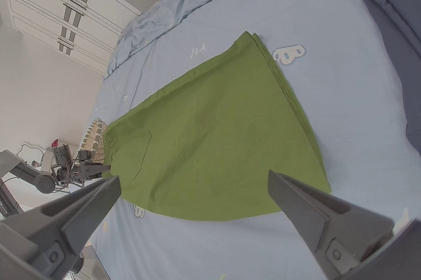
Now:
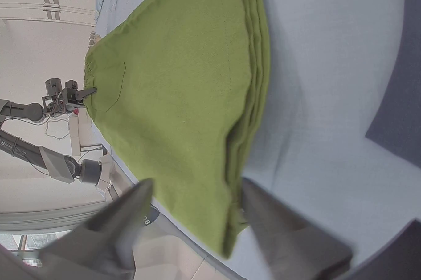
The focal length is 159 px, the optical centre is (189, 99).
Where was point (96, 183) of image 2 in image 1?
[75, 272]
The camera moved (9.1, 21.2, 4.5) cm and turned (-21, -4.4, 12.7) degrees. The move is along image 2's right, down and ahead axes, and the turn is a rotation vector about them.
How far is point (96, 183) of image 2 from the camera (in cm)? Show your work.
Same point in image 1: (75, 272)
Lens distortion: too large to triangulate
Depth ≈ 45.5 cm
